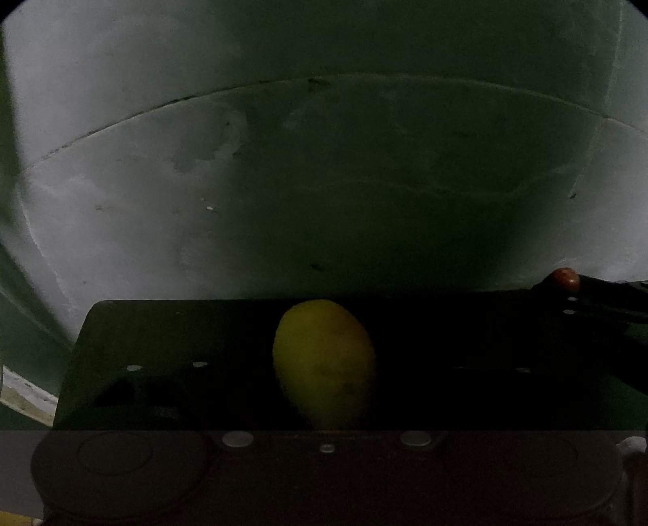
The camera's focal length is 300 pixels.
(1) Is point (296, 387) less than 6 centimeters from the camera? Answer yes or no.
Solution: No.
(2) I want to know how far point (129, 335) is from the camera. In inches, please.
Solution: 7.2 inches.
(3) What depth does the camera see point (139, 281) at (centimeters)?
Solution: 20.5 centimeters.
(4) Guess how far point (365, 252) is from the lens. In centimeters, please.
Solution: 17.6 centimeters.
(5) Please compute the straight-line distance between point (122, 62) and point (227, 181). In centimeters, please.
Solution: 8.6 centimeters.
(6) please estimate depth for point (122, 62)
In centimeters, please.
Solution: 9.0 centimeters.
